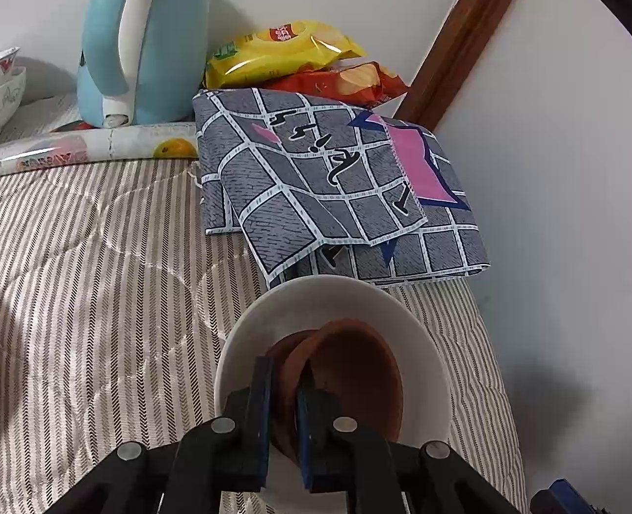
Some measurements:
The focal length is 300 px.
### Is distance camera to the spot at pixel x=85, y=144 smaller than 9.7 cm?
No

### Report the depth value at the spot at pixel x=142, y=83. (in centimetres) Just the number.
20.7

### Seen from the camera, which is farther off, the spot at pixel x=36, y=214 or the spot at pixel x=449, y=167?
spot at pixel x=449, y=167

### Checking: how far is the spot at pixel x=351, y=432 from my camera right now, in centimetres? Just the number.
7.0

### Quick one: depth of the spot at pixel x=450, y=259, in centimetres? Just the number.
26.5

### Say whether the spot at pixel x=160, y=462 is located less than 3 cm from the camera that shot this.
No

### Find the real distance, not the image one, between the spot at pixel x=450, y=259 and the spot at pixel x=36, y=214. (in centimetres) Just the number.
36.6

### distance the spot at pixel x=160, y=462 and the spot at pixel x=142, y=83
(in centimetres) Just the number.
28.6

